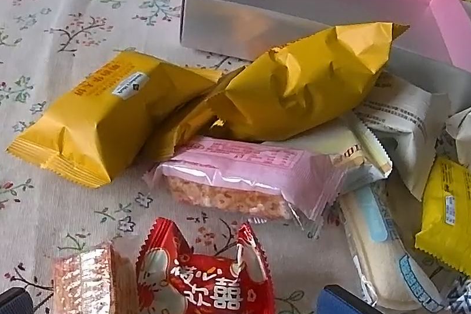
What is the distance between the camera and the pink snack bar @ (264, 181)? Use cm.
19 cm.
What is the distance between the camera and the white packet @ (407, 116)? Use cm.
22 cm.
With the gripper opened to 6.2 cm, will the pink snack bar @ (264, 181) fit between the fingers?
Yes.
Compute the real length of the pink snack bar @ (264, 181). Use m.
0.09 m.
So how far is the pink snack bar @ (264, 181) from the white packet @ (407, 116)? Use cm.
10 cm.
